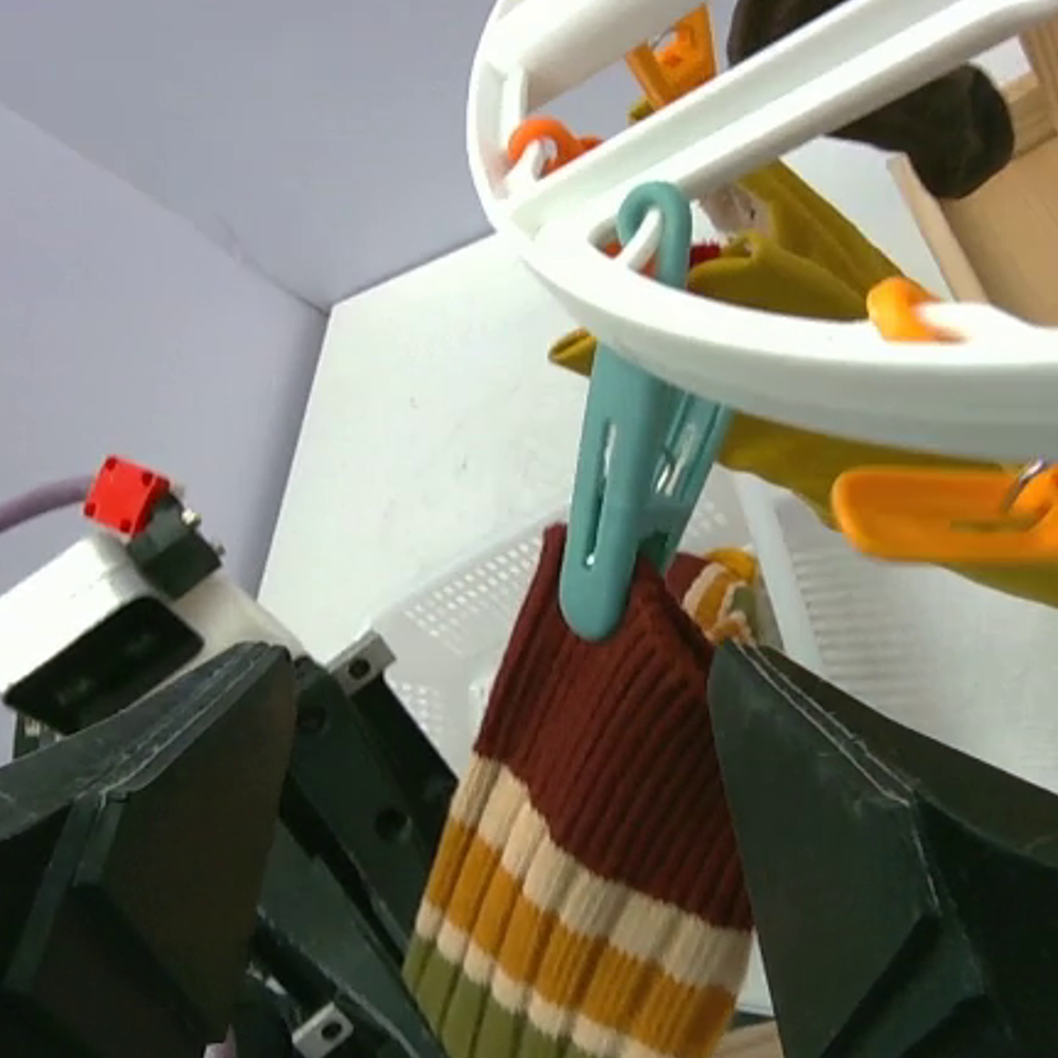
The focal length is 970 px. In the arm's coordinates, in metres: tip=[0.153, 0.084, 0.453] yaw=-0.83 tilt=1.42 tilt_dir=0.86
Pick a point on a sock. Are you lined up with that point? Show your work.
Sock: at (575, 963)
Where the gripper would land if lowered vertically: (590, 698)
Gap right in the image ≈ -0.022 m
Gap up in the image ≈ -0.040 m
Image right, in the arm's axes = (cos(yaw), sin(yaw)) = (cos(-0.83), sin(-0.83)) = (0.675, -0.738)
Image up, in the arm's axes = (-sin(yaw), cos(yaw)) = (0.738, 0.675)
Move = gap right × image right + gap up × image up = -0.022 × (0.675, -0.738) + (-0.040) × (0.738, 0.675) = (-0.044, -0.011) m
New position = tip + move = (0.153, 0.084) + (-0.044, -0.011) = (0.109, 0.073) m
Distance to move = √((-0.044)² + (-0.011)²) = 0.045 m
Lined up (within 0.02 m)? 0.045 ≥ 0.02, so no
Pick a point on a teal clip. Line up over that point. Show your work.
Teal clip: at (651, 435)
Where the gripper would land if lowered vertically: (590, 698)
Gap right in the image ≈ 0.027 m
Gap up in the image ≈ 0.034 m
Image right, in the arm's axes = (cos(yaw), sin(yaw)) = (cos(-0.83), sin(-0.83)) = (0.675, -0.738)
Image up, in the arm's axes = (-sin(yaw), cos(yaw)) = (0.738, 0.675)
Move = gap right × image right + gap up × image up = 0.027 × (0.675, -0.738) + 0.034 × (0.738, 0.675) = (0.043, 0.003) m
New position = tip + move = (0.153, 0.084) + (0.043, 0.003) = (0.196, 0.087) m
Distance to move = √(0.043² + 0.003²) = 0.043 m
Lined up before moving (within 0.02 m)? 0.043 ≥ 0.02, so no
